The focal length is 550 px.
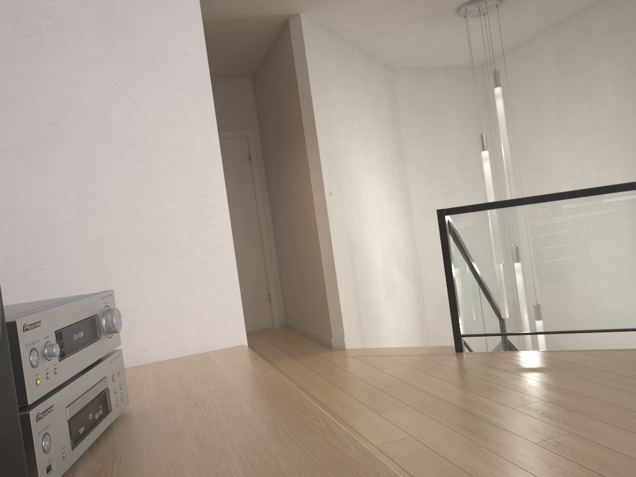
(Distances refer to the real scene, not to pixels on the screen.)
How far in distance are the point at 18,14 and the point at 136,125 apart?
0.96 feet

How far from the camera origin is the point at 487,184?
4696mm

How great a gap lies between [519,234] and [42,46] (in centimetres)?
316

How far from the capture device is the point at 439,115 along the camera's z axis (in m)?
6.57

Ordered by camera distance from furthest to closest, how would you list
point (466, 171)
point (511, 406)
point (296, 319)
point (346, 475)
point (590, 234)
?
point (466, 171) → point (296, 319) → point (590, 234) → point (511, 406) → point (346, 475)

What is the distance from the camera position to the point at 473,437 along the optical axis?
2.36 m

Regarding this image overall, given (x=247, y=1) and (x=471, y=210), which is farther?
(x=247, y=1)

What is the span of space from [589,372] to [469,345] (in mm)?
1136

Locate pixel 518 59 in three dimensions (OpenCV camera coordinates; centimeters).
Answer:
(224, -200, 616)

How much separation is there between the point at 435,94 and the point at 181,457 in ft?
21.2

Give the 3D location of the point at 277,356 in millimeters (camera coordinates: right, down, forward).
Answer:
(-325, 961, 4472)

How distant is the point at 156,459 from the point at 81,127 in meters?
0.74

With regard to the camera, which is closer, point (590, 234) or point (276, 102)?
point (590, 234)

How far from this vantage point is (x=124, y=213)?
1108mm

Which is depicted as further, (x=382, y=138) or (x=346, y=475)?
(x=382, y=138)

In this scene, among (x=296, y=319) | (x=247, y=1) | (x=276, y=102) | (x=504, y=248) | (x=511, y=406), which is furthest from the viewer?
(x=296, y=319)

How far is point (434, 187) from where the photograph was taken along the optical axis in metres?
6.52

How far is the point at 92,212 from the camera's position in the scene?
3.57 ft

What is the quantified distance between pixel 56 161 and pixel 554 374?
284cm

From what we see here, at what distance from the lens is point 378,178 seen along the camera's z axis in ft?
18.2

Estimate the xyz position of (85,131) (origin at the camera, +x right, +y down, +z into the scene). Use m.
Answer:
(-0.46, -0.21, 1.09)

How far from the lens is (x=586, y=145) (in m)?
5.42

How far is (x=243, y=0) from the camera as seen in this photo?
401 centimetres
